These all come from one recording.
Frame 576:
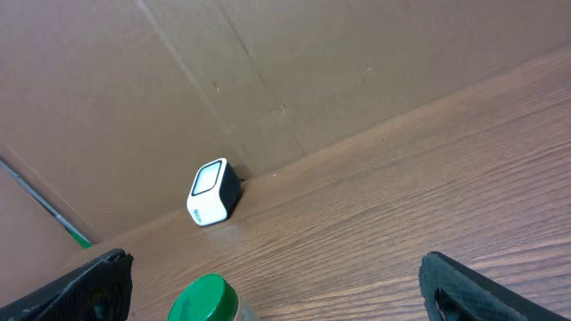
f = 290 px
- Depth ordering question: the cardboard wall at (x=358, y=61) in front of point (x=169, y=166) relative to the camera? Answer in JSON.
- {"estimate": true}
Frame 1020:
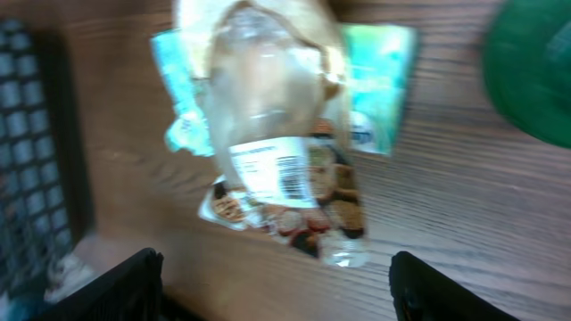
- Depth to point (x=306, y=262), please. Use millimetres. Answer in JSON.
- {"estimate_mm": 263}
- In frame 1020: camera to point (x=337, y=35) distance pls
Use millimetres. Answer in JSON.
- {"estimate_mm": 163}
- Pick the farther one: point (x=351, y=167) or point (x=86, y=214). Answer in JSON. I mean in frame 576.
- {"estimate": "point (x=86, y=214)"}
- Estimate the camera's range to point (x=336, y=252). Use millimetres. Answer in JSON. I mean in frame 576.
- {"estimate_mm": 359}
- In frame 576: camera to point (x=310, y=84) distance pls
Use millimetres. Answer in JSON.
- {"estimate_mm": 584}
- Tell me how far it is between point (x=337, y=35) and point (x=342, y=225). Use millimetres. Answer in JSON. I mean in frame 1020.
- {"estimate_mm": 105}
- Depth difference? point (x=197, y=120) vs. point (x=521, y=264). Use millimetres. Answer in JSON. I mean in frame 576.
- {"estimate_mm": 425}
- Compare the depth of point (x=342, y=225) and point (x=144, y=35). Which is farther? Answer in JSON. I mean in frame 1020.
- {"estimate": "point (x=144, y=35)"}
